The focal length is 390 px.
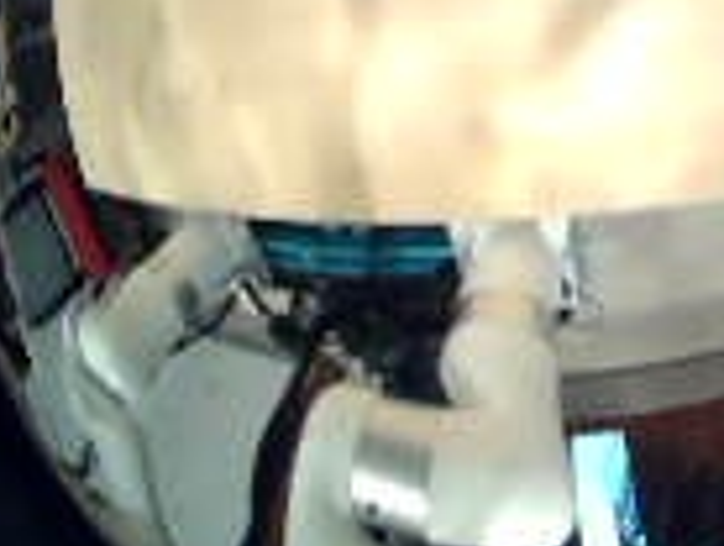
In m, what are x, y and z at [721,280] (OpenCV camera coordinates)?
(1.135, 0.152, 1.039)

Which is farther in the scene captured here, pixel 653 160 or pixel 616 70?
pixel 653 160

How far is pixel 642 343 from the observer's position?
1348 millimetres

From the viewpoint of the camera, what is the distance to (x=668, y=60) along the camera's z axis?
0.735 ft

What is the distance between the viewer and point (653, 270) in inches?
43.61

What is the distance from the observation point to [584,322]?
1.363m

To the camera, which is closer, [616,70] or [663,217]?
[616,70]

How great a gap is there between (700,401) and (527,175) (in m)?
1.517

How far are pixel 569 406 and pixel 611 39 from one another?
5.346 ft

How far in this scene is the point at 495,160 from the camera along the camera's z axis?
35.7 centimetres

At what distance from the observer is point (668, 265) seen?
1074 millimetres

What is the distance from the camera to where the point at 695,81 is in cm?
22.3

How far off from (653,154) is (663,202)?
57 mm

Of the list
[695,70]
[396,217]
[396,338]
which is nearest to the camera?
[695,70]

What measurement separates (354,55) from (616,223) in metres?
1.002

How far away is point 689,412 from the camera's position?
126.5 cm

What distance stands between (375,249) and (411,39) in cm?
29.3

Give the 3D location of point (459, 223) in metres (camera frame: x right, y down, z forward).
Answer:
(0.106, -0.054, 0.463)

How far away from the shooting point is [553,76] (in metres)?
0.282

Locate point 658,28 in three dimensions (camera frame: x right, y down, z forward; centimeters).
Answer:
(21.8, -18.5, 21.2)

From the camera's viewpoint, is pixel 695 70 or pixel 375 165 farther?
pixel 375 165

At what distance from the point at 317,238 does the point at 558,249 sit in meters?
0.329

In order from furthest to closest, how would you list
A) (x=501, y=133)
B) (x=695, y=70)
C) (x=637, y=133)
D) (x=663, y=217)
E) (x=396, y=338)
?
(x=663, y=217)
(x=396, y=338)
(x=501, y=133)
(x=637, y=133)
(x=695, y=70)
